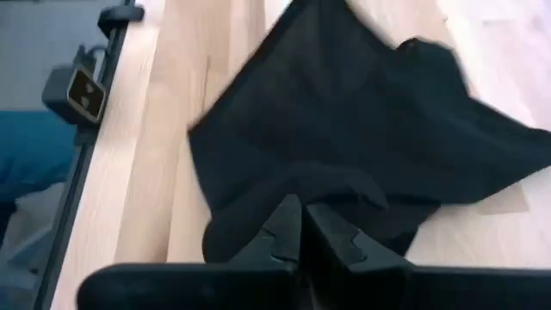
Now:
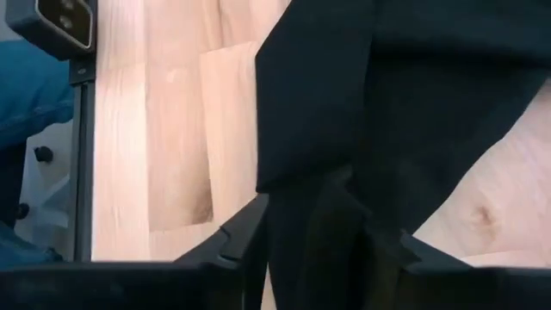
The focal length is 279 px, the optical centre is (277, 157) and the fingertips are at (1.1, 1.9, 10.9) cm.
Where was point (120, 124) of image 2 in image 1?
[107, 182]
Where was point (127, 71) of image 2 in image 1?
[122, 142]
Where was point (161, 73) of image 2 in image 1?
[148, 148]
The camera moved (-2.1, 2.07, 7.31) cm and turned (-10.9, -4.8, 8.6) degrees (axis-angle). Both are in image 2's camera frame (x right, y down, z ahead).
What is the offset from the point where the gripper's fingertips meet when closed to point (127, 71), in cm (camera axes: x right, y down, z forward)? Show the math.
Match in image 1: (122, 142)
Lens distortion: small
With the camera's turn undone = (122, 142) rotated by (10.9, 4.8, -8.6) degrees = (144, 111)
Shift in y = 111 - 71 = 40 px
Pixels from centre = 111 - 157 = -46 px
Depth = (focal length * move down - pixels from centre * move ahead) / shift = (279 * 2.07 - (-46) * 7.31) / 40 = (577.53 - (-336.26)) / 40 = 913.79 / 40 = 22.8 cm
Right of the camera = (x - centre x) * depth / focal length = (127 - 277) * 22.8 / 279 = -12.3 cm
Down from the camera = (y - centre y) * depth / focal length = (71 - 157) * 22.8 / 279 = -7.0 cm
From the fingertips = (right, down, depth) - fingertips = (-12.3, -7.0, 22.8) - (1.1, 1.9, 10.9) = (-13.4, -8.9, 11.9) cm
Would the fingertips close on that exact spot? no
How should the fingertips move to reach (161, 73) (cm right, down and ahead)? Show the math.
Match in image 1: (148, 148)
Lens distortion: small
With the camera's turn undone = (148, 148) rotated by (10.9, 4.8, -8.6) degrees = (170, 113)
Shift in y = 113 - 73 = 40 px
Pixels from centre = 113 - 157 = -44 px
Depth = (focal length * move down - pixels from centre * move ahead) / shift = (279 * 2.07 - (-44) * 7.31) / 40 = (577.53 - (-321.64)) / 40 = 899.17 / 40 = 22.5 cm
Right of the camera = (x - centre x) * depth / focal length = (161 - 277) * 22.5 / 279 = -9.4 cm
Down from the camera = (y - centre y) * depth / focal length = (73 - 157) * 22.5 / 279 = -6.8 cm
From the fingertips = (right, down, depth) - fingertips = (-9.4, -6.8, 22.5) - (1.1, 1.9, 10.9) = (-10.5, -8.7, 11.6) cm
Would the fingertips close on that exact spot? no
